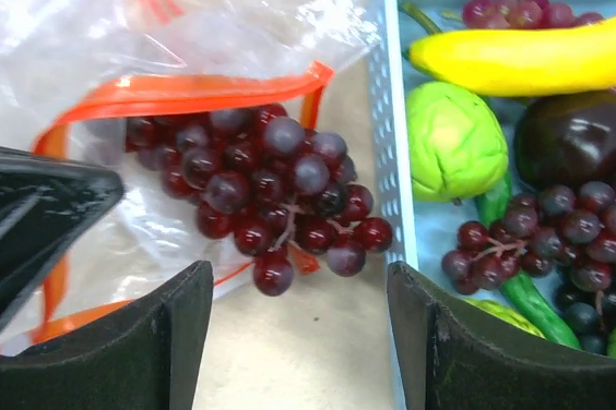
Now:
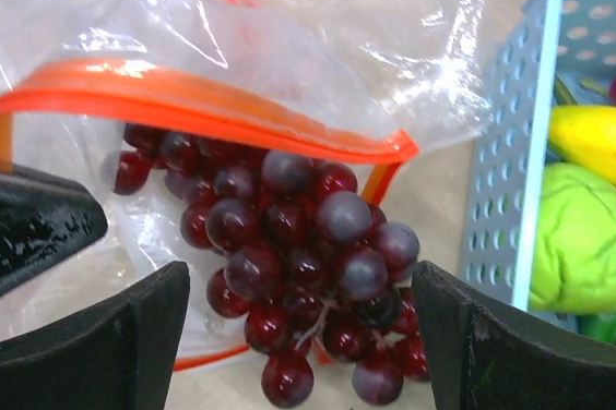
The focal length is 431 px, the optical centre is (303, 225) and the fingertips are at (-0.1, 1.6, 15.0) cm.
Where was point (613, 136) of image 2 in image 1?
[465, 54]
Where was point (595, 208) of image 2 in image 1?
[455, 112]
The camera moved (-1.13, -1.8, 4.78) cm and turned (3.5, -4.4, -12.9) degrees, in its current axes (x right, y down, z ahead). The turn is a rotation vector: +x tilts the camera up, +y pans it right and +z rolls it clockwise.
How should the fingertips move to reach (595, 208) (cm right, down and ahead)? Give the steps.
Match in image 1: (455, 112)
Lens distortion: small
Corrected for the turn = (455, 112) rotated by (-3.5, 4.4, 12.9) degrees = (510, 177)
Disparity in x = 510 - 595 = -85 px
Pixels from centre = 510 - 303 = 207 px
Depth = (focal length · move right - pixels from centre · move ahead) / disparity = (431 · (-1.13) - 207 · 4.78) / (-85) = (-487.03 - 989.46) / (-85) = -1476.49 / (-85) = 17.4 cm
Right of the camera ≈ 12.0 cm
Down from the camera ≈ -0.7 cm
From the fingertips = (right, down, depth) - fingertips = (12.0, -0.7, 17.4) - (-0.1, 1.6, 15.0) = (12.1, -2.3, 2.4) cm
Between the fingers? no
